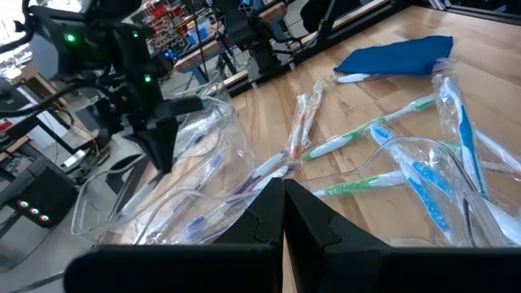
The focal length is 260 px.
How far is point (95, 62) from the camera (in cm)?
31.0
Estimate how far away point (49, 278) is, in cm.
224.7
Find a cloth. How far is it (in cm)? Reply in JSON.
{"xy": [408, 57], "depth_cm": 45.5}
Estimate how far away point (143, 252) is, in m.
0.035
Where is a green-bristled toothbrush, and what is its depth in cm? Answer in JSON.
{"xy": [420, 104], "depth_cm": 34.9}
